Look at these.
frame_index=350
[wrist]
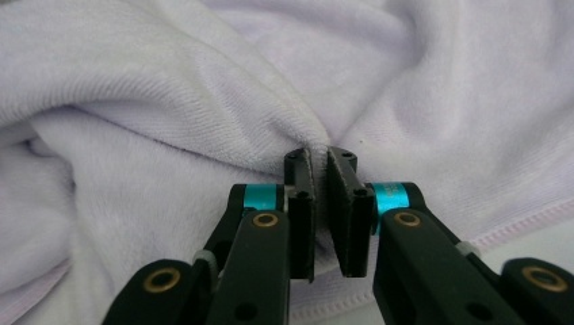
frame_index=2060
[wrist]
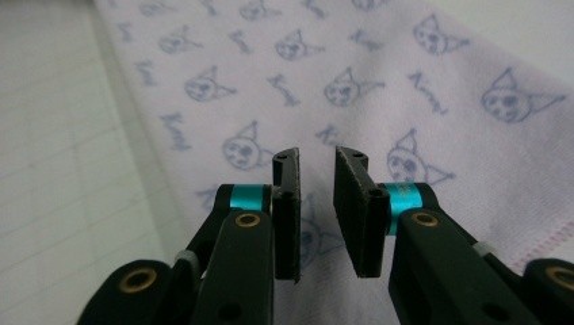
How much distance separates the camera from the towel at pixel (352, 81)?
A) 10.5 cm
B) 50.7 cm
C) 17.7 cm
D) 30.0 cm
C
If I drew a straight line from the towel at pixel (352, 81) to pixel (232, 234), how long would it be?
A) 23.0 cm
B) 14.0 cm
B
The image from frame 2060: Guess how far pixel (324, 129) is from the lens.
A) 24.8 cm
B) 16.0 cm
B
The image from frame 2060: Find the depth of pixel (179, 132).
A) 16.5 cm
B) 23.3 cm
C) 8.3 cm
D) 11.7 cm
A
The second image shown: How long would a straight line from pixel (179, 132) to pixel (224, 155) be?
3.3 cm.
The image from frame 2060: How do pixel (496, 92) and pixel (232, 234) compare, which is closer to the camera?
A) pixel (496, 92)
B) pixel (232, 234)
B
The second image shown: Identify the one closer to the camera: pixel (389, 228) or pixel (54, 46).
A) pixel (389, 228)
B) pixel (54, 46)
A
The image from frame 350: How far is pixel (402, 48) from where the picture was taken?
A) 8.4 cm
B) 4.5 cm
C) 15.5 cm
C
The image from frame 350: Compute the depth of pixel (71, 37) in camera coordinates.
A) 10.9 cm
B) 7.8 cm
A
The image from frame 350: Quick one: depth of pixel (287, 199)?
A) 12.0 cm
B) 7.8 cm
B
